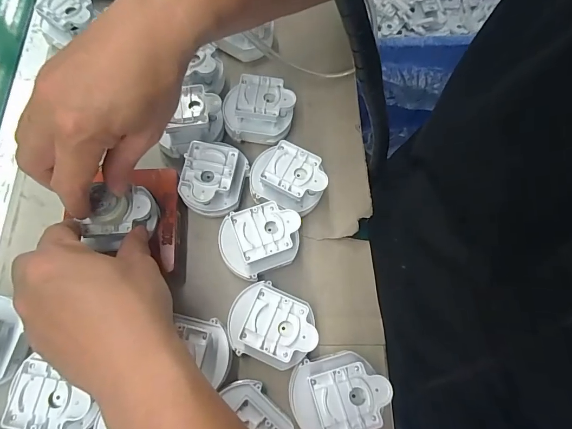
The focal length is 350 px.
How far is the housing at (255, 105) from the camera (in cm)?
35.8
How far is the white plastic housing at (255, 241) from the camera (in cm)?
31.5
